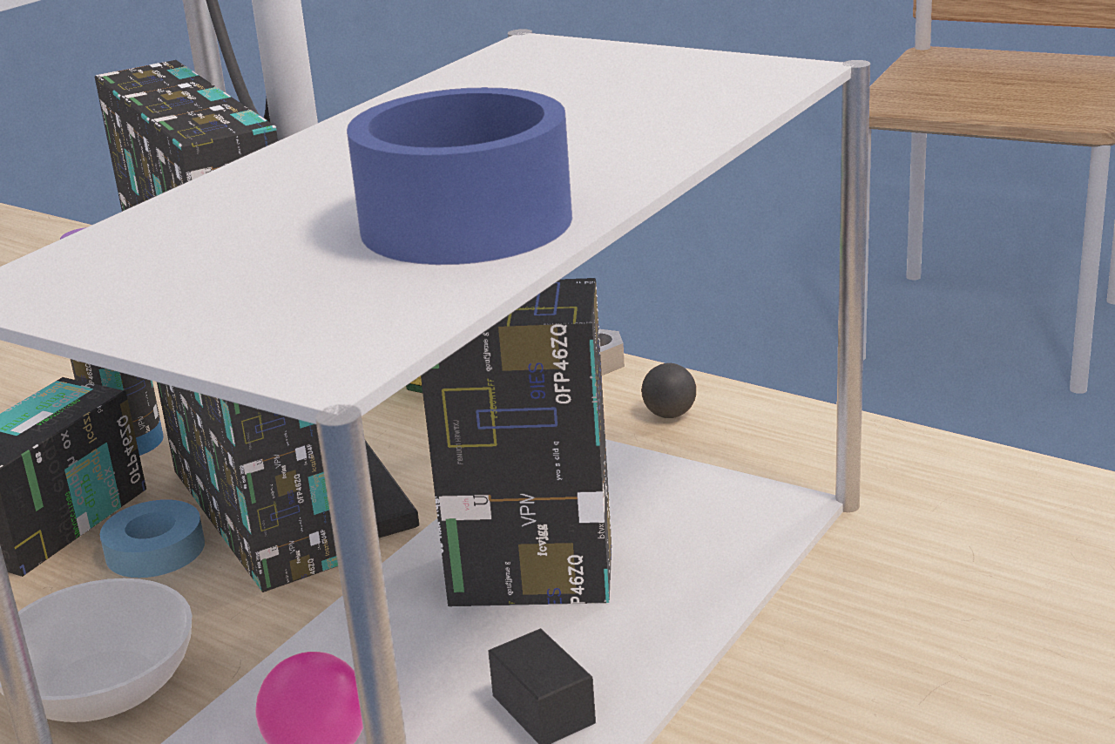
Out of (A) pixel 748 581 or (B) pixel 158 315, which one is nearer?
(B) pixel 158 315

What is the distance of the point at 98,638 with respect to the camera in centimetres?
91.0

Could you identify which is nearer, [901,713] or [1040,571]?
[901,713]

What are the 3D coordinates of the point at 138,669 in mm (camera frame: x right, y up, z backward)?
(-239, -170, -889)

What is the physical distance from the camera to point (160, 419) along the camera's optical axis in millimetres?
1176

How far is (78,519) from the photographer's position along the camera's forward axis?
3.369 ft

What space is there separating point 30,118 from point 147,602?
12.815 ft

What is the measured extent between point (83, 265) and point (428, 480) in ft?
1.40

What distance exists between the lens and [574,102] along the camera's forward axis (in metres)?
0.84

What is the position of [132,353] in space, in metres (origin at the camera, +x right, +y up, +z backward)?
(-0.161, 0.007, -0.589)

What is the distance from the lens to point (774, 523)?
3.211 feet

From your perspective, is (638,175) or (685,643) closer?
(638,175)

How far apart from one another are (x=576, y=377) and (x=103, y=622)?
12.58 inches

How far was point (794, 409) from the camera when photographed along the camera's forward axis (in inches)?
44.27

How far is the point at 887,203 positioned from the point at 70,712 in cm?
285.5

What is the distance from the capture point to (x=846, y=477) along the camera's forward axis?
984 millimetres

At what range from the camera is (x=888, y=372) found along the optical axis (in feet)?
8.91
